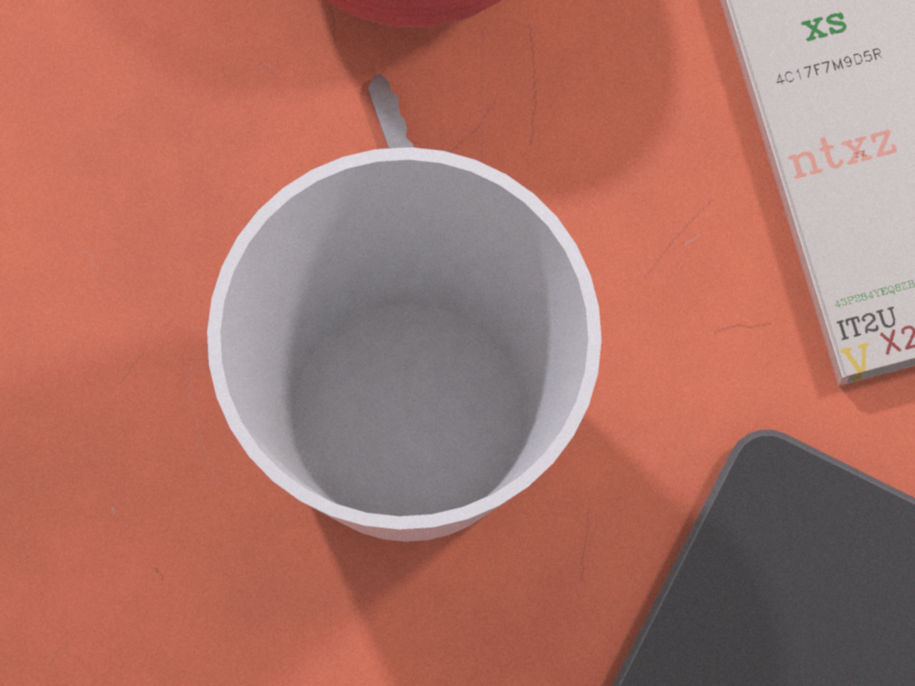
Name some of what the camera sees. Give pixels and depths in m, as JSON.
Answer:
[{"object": "cup", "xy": [404, 341], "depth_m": 0.929}]

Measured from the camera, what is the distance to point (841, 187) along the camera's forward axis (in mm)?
933

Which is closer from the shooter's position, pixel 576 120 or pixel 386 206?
pixel 386 206

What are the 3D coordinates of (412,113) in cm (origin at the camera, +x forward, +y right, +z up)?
(94.8, -1.2, 5.9)

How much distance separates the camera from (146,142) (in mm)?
946

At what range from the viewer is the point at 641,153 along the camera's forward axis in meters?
0.946

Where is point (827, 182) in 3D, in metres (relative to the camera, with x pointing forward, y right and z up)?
(0.934, 0.095, 0.041)

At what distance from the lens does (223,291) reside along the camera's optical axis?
33.40 inches

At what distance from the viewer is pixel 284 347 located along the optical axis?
2.970 feet

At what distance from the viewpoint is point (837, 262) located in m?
0.928

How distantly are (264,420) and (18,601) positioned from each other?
0.086m

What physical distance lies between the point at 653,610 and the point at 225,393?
134 millimetres

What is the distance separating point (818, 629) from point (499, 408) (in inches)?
3.85

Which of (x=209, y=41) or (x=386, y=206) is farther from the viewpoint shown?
(x=209, y=41)

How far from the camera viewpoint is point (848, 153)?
0.935 meters

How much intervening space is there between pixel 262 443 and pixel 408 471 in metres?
0.076

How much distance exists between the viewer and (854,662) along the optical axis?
0.905 m
